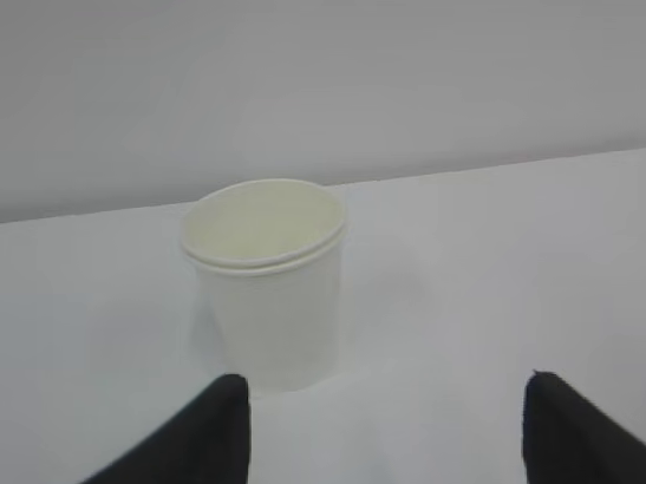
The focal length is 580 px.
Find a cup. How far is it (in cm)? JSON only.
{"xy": [265, 283], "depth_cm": 23.5}
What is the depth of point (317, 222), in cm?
26.2
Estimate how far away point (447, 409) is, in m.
0.268
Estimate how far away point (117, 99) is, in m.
0.411
